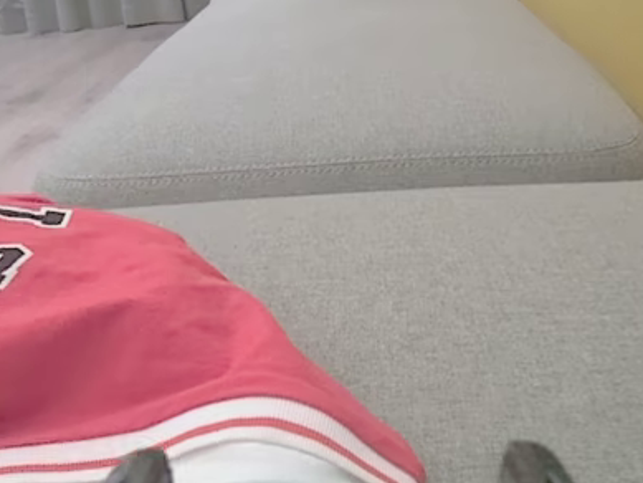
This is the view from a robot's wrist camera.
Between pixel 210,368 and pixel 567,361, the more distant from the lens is pixel 567,361.
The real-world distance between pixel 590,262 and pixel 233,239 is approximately 16.9cm.
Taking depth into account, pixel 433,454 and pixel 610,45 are 80.3cm apart.
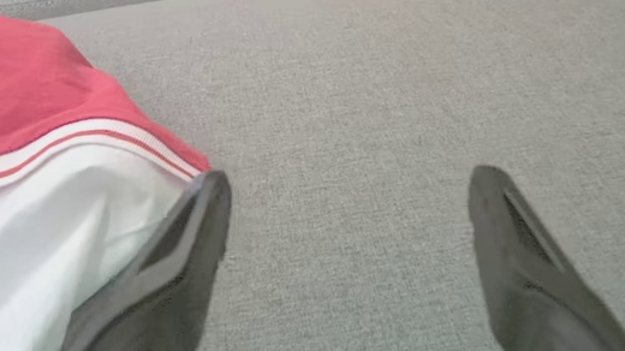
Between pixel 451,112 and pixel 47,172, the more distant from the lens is pixel 451,112.
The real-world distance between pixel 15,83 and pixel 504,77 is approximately 24.1cm.
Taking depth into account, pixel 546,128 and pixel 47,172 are 21.8cm apart.
